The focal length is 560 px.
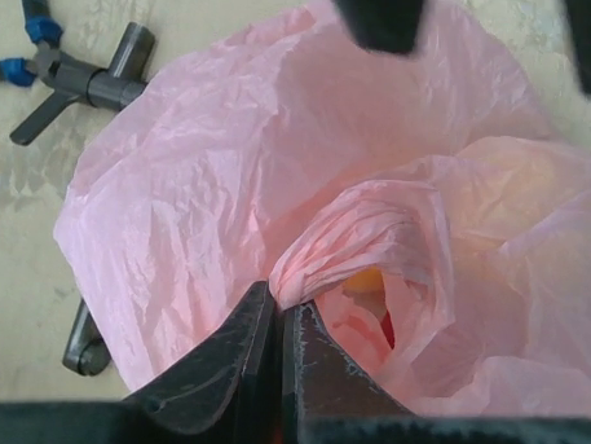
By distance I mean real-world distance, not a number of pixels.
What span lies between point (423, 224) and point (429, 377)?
0.039 meters

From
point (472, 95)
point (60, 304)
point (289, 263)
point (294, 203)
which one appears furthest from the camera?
point (60, 304)

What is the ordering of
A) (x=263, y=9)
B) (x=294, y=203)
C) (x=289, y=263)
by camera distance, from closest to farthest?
(x=289, y=263)
(x=294, y=203)
(x=263, y=9)

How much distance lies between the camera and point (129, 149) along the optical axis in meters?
0.176

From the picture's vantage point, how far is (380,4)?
9.2 cm

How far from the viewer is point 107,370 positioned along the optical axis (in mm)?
379

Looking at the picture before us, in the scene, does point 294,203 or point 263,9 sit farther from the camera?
point 263,9

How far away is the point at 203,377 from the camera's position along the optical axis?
85 millimetres

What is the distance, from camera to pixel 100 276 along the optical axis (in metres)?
0.154

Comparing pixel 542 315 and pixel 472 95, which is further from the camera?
pixel 472 95

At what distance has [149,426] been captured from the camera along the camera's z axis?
0.039m

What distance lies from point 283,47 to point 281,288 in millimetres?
86

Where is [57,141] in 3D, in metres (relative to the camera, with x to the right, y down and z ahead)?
(-0.177, -0.060, 0.415)

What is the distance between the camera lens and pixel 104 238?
15.4 cm

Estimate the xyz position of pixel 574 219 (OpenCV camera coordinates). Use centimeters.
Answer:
(9.2, -0.1, 17.9)

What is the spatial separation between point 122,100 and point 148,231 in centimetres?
25.0

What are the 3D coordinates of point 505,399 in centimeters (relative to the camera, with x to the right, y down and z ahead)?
(5.3, 4.5, 14.0)

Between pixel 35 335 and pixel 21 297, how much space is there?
0.032 metres

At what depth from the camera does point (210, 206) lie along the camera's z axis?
146 mm

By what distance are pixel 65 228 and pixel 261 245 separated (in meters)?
0.064

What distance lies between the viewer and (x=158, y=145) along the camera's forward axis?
0.163 meters

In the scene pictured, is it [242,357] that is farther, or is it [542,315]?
[542,315]

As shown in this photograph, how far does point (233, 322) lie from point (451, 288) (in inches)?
2.50
